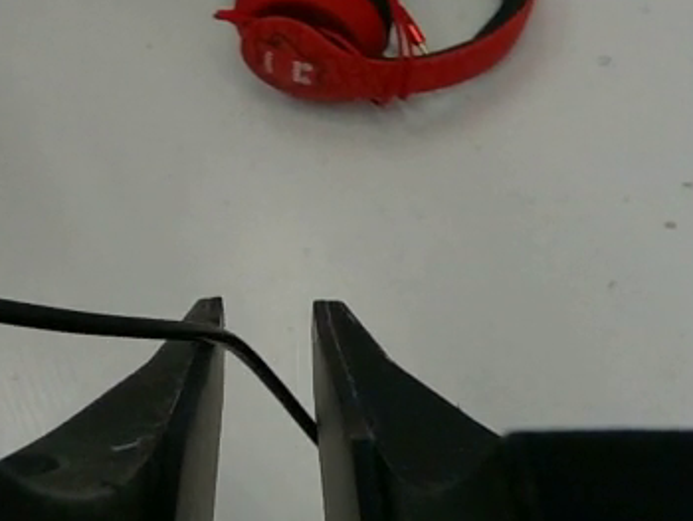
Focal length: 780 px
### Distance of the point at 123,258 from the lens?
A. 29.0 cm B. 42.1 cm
B

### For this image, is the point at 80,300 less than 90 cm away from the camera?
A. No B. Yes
B

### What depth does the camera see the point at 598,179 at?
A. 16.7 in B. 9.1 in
A

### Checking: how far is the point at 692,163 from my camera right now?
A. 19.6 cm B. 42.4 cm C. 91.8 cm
B

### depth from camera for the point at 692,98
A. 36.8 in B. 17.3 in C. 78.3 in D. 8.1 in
B

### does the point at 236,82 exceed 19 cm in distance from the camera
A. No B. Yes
B

